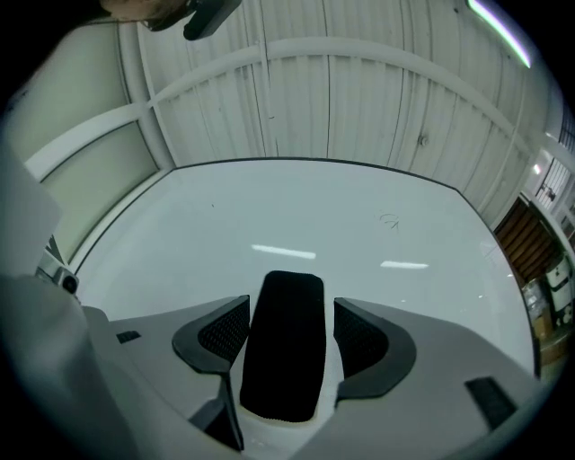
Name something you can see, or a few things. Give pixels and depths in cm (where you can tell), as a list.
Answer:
- eraser (286, 349)
- board (376, 216): 21.6 cm

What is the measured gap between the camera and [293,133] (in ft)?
4.106

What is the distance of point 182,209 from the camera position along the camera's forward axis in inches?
10.26

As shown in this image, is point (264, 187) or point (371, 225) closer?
point (371, 225)

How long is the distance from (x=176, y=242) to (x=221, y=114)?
1.693m

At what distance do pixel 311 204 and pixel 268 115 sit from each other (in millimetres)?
1458

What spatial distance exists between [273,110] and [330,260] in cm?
156.3

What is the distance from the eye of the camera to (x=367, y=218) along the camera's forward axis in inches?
8.33

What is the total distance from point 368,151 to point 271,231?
64.80 inches

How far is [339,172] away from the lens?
1.103 ft

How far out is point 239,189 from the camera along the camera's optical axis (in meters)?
0.295

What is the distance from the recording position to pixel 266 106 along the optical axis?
1.087 metres

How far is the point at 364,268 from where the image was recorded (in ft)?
0.503

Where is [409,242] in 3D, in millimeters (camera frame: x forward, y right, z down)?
(173, 190, 21)

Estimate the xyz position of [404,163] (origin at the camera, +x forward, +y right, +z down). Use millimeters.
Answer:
(1249, 1403, -795)

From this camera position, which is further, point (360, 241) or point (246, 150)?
point (246, 150)

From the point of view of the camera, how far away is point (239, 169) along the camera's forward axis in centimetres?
37.3

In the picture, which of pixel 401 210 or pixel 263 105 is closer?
pixel 401 210
